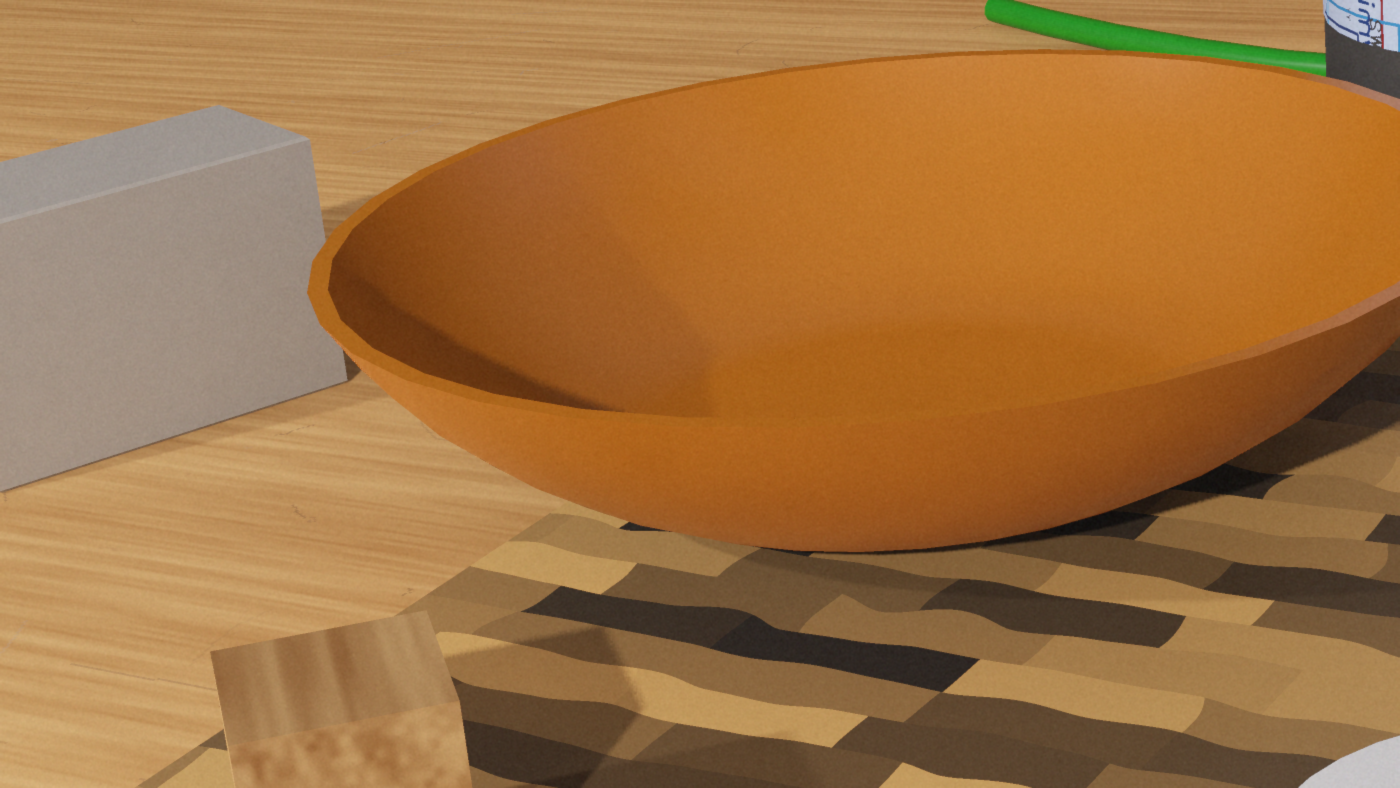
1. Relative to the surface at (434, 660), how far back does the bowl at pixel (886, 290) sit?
Estimated 16.1 centimetres.
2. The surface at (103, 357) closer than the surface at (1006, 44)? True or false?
True
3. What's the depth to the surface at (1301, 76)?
I'd say 48.9 centimetres.
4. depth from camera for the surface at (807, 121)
52.3 centimetres or so.
